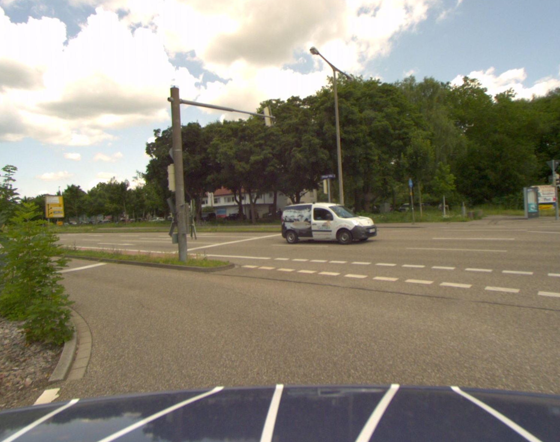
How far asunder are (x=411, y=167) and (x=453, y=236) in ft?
49.5

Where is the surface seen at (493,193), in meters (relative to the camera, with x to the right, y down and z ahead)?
(25.88, -3.33, 41.21)

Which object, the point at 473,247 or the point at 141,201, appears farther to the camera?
the point at 141,201

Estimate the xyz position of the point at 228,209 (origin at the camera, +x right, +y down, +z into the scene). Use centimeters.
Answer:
(-1109, -246, 7309)

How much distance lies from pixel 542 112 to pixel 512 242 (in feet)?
146

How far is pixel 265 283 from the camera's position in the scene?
8.16m

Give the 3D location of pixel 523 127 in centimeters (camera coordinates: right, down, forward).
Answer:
(3358, -1284, 4678)

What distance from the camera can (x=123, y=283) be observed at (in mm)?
9395

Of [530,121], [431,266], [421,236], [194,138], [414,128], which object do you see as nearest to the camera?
[431,266]

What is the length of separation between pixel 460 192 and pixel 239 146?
28798mm

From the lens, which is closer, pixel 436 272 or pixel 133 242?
pixel 436 272

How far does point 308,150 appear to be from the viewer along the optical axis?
3018cm

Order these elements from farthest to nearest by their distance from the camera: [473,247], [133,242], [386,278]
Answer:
[133,242]
[473,247]
[386,278]

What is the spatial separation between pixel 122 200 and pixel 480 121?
5975cm

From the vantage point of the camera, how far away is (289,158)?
117ft

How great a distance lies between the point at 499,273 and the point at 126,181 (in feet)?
196

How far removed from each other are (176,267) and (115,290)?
2206 millimetres

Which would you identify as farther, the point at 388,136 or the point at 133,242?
the point at 388,136

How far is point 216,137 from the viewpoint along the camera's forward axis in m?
39.7

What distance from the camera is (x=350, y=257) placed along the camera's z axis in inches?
430

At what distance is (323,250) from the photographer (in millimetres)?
13302

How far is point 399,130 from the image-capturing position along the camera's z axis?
32921 millimetres

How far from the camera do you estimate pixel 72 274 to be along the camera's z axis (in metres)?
11.3
